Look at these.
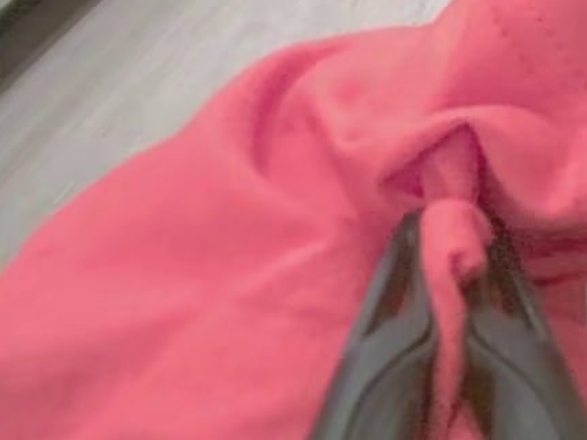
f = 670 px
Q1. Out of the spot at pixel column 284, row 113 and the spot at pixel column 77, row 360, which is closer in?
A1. the spot at pixel column 77, row 360

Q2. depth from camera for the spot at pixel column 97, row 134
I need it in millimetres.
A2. 1296 mm

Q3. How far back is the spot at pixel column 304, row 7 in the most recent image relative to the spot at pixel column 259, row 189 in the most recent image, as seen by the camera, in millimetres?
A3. 1151 mm

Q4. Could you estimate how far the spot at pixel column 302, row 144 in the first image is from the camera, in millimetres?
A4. 135 mm

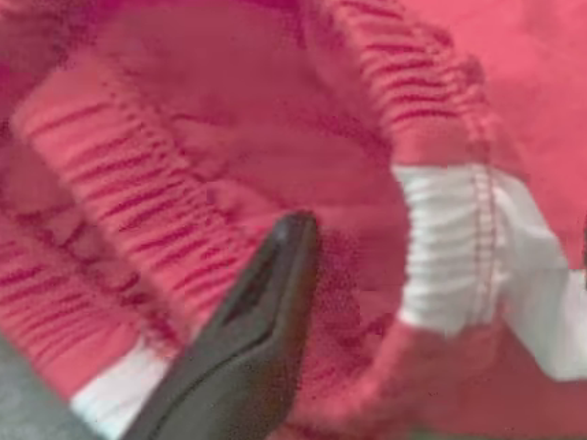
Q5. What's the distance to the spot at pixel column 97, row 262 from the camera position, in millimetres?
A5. 120 mm

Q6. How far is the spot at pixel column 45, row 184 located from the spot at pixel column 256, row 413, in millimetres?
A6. 61 mm

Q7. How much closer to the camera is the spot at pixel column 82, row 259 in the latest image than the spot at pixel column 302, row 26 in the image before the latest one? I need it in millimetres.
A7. 1101 mm

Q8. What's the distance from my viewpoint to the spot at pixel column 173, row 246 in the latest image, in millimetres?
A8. 108 mm

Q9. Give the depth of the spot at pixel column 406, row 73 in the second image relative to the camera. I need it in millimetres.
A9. 84 mm

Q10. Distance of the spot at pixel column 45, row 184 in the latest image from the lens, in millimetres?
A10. 121 mm

